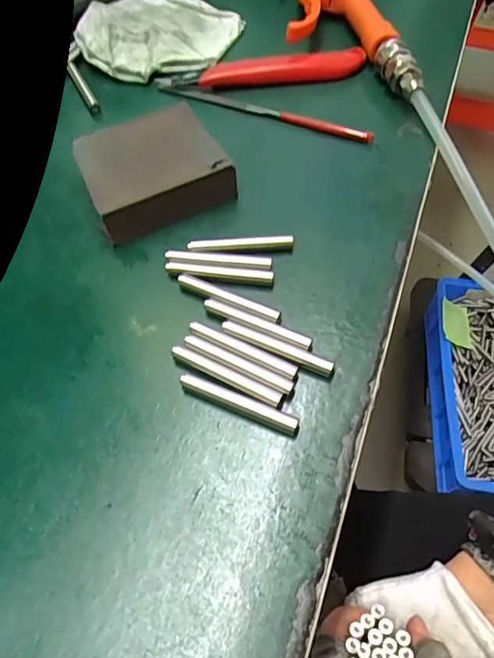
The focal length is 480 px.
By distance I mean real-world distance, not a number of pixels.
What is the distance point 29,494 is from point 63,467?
1.7 centimetres

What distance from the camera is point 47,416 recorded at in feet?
0.724

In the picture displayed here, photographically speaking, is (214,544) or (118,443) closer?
(214,544)

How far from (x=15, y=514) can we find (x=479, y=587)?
256mm

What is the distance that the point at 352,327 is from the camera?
9.39 inches

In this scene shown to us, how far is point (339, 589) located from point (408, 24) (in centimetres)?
55.0

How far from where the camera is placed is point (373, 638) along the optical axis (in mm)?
258

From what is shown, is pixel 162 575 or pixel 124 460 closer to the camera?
pixel 162 575

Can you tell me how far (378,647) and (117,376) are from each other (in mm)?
205

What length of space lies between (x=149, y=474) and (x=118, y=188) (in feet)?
0.506

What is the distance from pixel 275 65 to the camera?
34.5 centimetres

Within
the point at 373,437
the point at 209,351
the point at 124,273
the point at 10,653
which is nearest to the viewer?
the point at 10,653

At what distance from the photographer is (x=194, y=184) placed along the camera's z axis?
0.273m

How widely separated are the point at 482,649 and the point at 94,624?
0.717 ft

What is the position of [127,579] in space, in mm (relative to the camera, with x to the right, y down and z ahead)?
(-46, 98, 183)

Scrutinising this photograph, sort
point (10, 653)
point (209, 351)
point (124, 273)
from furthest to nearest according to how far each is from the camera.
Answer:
point (124, 273)
point (209, 351)
point (10, 653)

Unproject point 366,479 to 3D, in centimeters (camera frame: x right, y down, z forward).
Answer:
(21.8, 27.4, 85.9)

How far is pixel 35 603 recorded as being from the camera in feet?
0.590

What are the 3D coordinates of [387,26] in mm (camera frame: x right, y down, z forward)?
(95, -205, 333)

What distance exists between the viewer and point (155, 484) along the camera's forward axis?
0.202 metres

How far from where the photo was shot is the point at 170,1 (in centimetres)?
40.0

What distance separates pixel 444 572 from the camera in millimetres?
285
